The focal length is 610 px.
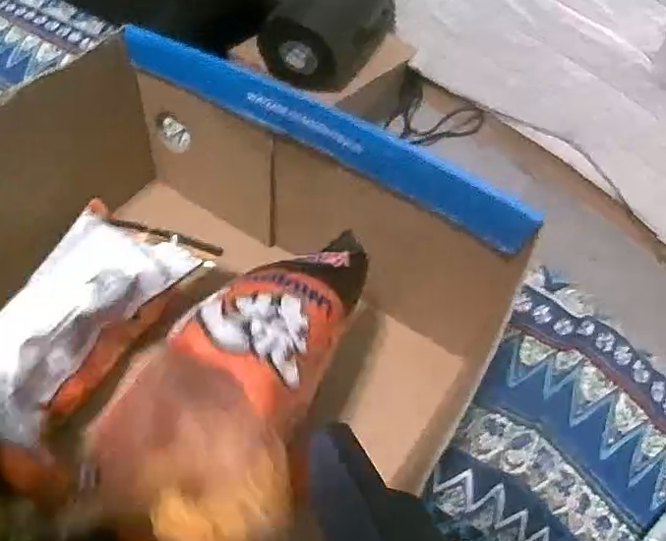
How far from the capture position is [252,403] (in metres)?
0.174

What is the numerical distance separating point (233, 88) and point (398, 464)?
0.621 feet

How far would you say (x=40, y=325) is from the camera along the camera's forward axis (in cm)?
22.4

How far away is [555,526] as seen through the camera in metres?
0.259

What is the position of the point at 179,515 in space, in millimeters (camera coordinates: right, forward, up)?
(-37, 146, -64)

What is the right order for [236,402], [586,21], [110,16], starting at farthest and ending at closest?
[586,21] > [110,16] > [236,402]

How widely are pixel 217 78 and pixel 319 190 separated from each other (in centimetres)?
7.0

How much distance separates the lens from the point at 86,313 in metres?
0.235

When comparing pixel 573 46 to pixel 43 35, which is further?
pixel 573 46

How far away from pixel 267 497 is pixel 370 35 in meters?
0.776

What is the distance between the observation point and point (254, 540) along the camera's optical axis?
0.148 meters

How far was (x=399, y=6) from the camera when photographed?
0.869 m

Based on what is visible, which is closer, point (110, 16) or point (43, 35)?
point (43, 35)

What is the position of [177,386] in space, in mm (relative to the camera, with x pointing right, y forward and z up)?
(-44, 170, -34)

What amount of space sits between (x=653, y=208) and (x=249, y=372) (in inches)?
32.58

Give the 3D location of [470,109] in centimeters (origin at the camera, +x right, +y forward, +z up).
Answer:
(23.1, 93.6, 24.9)

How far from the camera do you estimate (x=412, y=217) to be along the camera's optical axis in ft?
0.852

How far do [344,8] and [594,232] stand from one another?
47.8cm

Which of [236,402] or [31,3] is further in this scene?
[31,3]

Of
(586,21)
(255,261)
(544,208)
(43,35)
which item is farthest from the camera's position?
(544,208)

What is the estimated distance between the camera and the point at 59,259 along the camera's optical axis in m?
0.250

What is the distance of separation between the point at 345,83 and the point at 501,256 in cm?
61.1

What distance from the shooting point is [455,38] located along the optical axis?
0.851 metres
